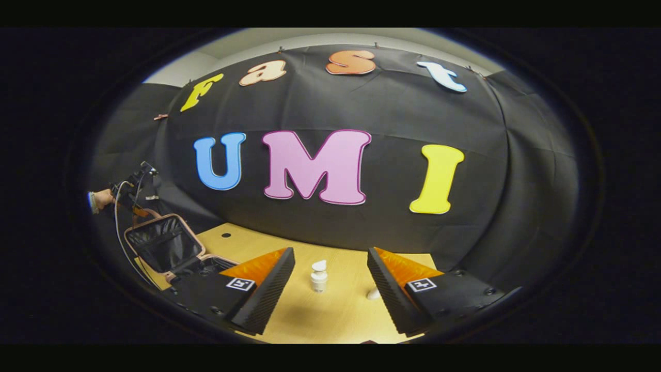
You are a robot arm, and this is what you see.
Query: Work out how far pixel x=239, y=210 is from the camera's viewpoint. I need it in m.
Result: 0.665 meters.
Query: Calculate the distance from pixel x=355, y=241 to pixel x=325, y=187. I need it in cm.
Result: That's roughly 26.9 centimeters.
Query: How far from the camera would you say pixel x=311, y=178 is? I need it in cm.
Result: That's 52.3 centimeters.
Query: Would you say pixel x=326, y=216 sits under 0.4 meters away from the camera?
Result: no
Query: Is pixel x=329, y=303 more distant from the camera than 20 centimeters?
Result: yes
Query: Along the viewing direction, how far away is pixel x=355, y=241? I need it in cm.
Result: 59.9 centimeters, roughly.
